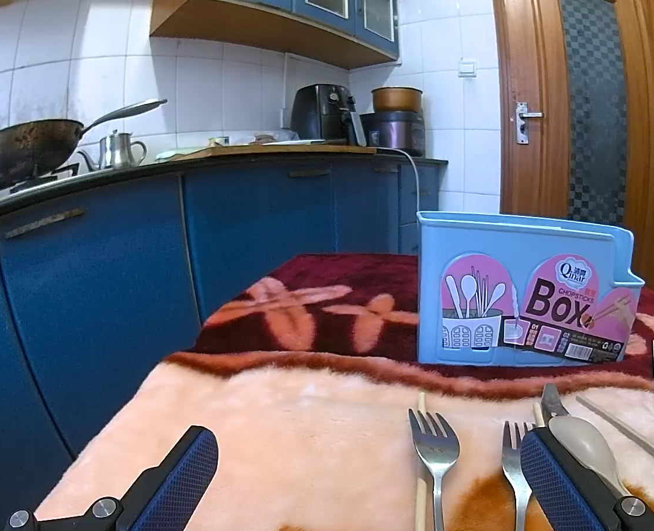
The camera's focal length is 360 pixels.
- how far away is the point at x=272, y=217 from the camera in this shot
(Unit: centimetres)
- 86.2 centimetres
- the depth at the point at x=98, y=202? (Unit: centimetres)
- 53.6 centimetres
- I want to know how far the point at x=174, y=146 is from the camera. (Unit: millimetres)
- 1121 millimetres
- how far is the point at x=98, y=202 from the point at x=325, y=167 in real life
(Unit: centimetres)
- 61.0 centimetres
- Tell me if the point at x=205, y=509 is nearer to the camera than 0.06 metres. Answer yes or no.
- no
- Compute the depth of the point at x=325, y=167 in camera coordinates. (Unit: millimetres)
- 979 millimetres
